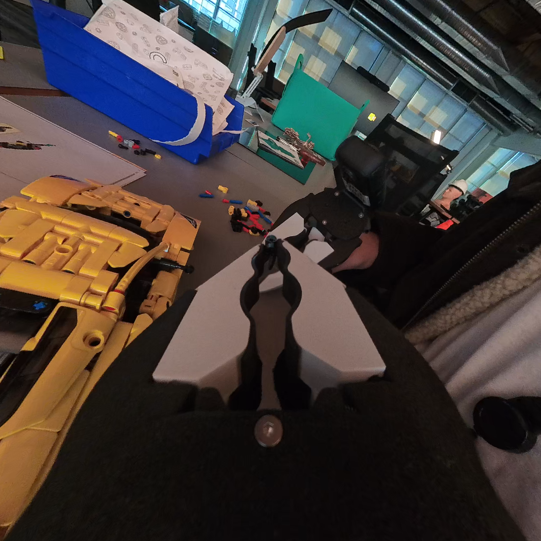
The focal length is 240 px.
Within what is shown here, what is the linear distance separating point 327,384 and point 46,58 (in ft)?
1.956

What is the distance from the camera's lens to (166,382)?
2.50 inches

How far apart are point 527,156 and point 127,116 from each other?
738.2 centimetres

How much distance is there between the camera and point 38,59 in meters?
0.442

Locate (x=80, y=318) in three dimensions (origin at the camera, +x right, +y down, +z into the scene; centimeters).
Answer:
(-8.8, 2.2, 11.0)

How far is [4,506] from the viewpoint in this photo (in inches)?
2.97

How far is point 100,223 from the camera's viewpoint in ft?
0.488

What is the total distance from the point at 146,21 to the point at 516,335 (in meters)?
0.713

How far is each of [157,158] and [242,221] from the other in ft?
0.576

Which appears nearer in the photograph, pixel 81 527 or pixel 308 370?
pixel 81 527

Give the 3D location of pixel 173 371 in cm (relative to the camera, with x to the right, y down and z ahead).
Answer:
(-2.7, 2.8, 6.6)

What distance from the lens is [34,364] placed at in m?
0.094

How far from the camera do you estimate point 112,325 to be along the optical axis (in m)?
0.123

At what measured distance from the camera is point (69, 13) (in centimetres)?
38.0

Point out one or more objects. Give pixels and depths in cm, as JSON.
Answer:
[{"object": "blue bin", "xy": [115, 86], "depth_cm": 37.4}, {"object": "small dark pin", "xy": [271, 240], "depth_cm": 13.7}, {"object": "green bag", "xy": [313, 113], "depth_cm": 115.8}, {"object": "yellow lego car", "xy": [78, 259], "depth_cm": 12.7}, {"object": "grey desk", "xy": [182, 180], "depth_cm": 37.2}, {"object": "open instruction booklet", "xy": [54, 150], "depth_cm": 28.1}]

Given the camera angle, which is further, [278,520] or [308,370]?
[308,370]

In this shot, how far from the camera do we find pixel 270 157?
28.85 inches
